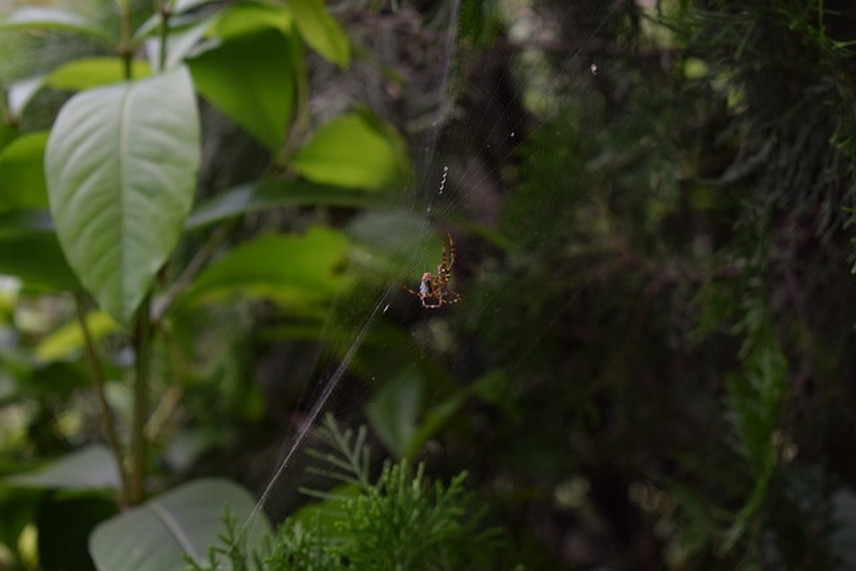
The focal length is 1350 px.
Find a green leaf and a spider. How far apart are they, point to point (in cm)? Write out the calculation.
Green leaf: at (123, 182), depth ≈ 56.5 cm
Spider: at (439, 281), depth ≈ 53.7 cm
Gap across the image ≈ 13.9 cm
Depth gap = 56.5 - 53.7 = 2.8 cm
Distance = √(gap across the image² + depth gap²) = √(13.9² + 2.8²) = 14.2 cm
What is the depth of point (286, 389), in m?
0.911
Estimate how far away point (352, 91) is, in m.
0.862
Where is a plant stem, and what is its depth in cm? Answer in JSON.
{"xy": [102, 396], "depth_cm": 67.7}
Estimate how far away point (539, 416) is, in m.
0.813
